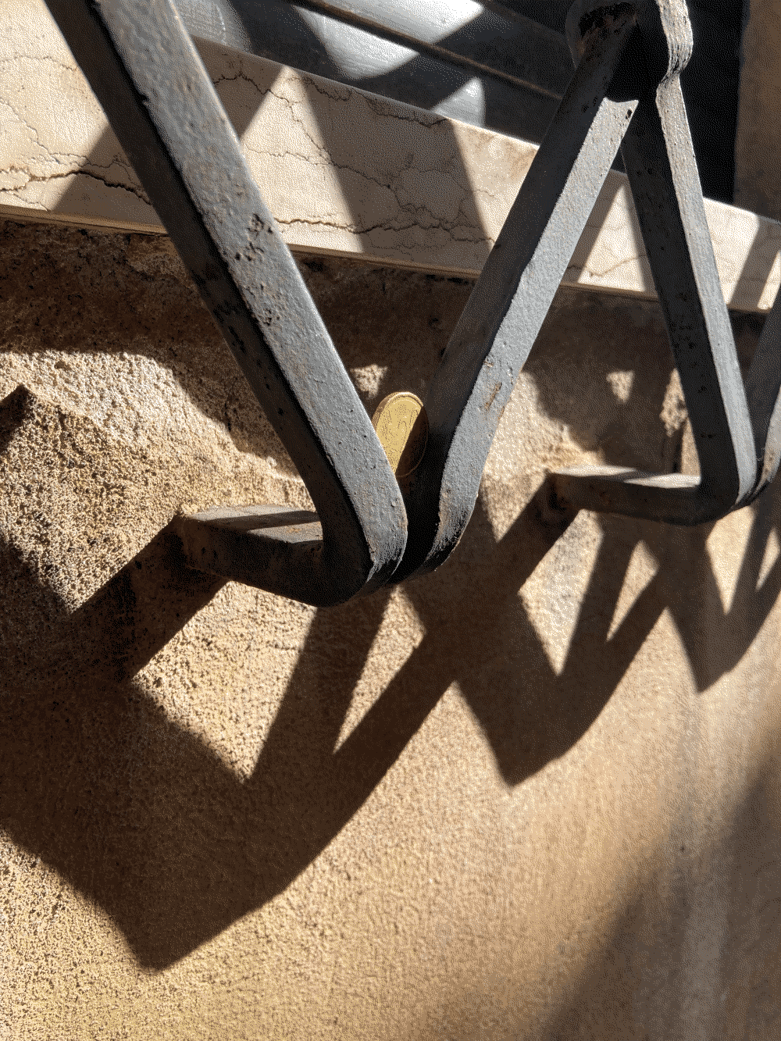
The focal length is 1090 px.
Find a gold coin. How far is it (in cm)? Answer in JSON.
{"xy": [402, 430], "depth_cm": 29.7}
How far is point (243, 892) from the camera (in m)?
0.381
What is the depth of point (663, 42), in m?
0.328
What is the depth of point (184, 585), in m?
0.357
